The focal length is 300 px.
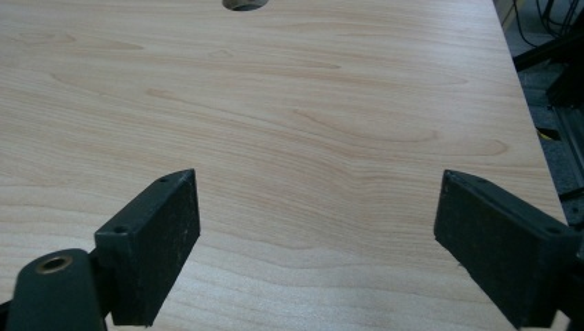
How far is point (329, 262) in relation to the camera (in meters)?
0.150

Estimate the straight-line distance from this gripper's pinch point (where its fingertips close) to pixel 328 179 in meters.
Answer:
0.068

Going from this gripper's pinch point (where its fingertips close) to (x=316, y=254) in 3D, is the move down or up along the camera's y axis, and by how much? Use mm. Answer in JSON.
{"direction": "down", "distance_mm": 37}

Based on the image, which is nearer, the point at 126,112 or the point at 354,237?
the point at 354,237

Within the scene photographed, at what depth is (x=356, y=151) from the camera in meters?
0.191

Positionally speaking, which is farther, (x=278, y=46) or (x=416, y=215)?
(x=278, y=46)

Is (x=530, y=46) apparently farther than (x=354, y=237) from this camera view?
Yes

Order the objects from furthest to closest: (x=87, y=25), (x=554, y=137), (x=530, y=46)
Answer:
(x=530, y=46) > (x=554, y=137) > (x=87, y=25)

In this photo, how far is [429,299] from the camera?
138 millimetres

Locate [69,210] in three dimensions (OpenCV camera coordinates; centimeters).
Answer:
(-12.7, 2.5, 17.1)

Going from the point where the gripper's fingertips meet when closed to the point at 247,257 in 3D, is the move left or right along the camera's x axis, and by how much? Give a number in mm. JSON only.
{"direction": "left", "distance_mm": 31}

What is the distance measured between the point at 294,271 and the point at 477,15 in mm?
296

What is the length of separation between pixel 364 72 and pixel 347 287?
6.52 inches

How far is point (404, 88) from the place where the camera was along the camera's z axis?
0.224 m

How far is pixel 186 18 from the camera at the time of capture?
29.4cm

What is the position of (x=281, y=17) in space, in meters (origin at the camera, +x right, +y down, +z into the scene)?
(-0.009, -0.145, 0.291)

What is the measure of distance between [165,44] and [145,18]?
5.8 centimetres

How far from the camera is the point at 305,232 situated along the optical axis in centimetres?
15.9

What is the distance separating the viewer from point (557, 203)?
16.5cm

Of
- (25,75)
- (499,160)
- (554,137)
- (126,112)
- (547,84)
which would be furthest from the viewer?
(547,84)

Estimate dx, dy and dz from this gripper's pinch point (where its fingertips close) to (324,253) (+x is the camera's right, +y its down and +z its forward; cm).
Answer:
(0.8, 3.6, 4.0)

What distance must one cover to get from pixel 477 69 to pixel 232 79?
0.194 meters

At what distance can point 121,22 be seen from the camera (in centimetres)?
29.3

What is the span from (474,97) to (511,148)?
0.160 feet

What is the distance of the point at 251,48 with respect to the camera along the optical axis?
26.0 centimetres

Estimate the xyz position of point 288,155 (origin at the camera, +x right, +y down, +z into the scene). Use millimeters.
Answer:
(-1, -7, 190)

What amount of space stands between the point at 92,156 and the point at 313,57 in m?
0.180
